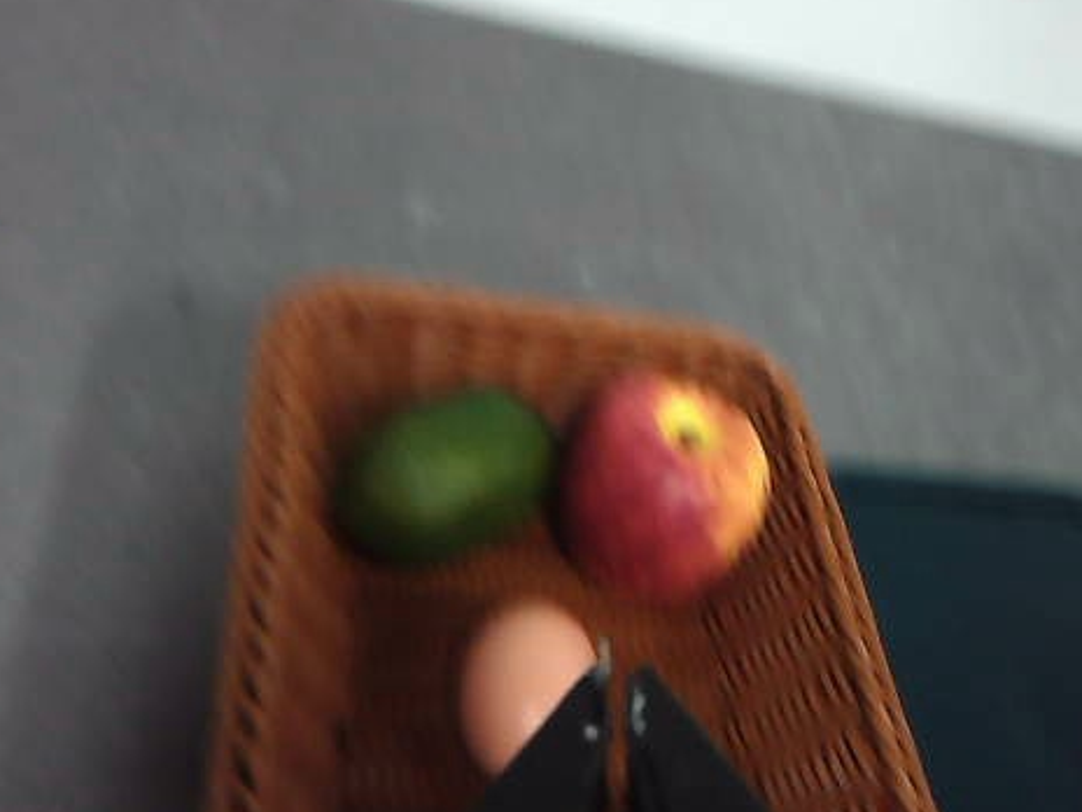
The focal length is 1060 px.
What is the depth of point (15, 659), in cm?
31.8
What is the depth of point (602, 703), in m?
0.117
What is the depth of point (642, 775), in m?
0.100
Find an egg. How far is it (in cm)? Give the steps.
Position in the image: (518, 677)
Endpoints: (464, 731), (565, 614)
Span in pixels = sqrt((565 - 464)^2 + (731 - 614)^2) = 155 px
Real span ≈ 4.8 cm
Depth = focal length * real span / span in pixels = 1060 * 4.8 / 155 = 32.8 cm
